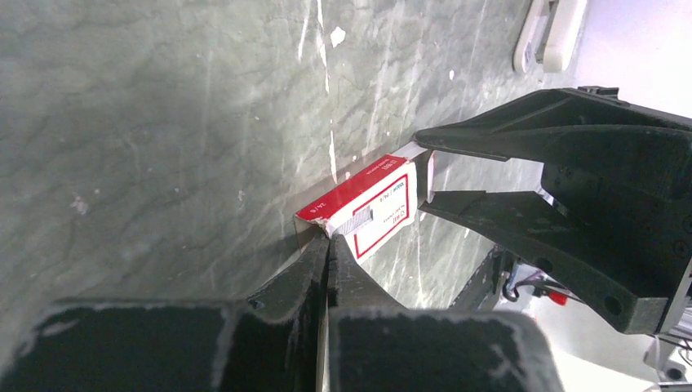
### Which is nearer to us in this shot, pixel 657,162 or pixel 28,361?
pixel 28,361

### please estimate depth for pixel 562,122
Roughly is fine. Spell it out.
seventeen centimetres

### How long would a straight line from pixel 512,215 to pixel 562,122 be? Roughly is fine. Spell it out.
five centimetres

